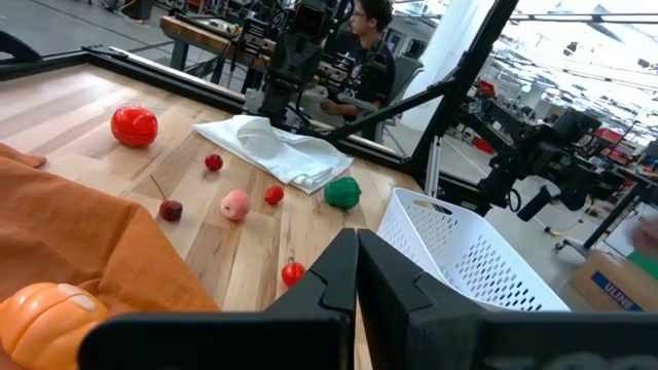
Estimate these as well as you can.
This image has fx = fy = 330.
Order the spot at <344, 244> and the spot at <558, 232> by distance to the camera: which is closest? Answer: The spot at <344, 244>
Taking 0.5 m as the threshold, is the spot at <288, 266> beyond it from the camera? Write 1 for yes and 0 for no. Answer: 0
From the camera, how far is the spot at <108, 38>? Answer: 3.06 m
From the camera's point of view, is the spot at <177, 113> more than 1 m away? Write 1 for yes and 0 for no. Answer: 0
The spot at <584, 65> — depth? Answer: 3.50 m
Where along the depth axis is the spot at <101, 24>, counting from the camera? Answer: 3.36 m
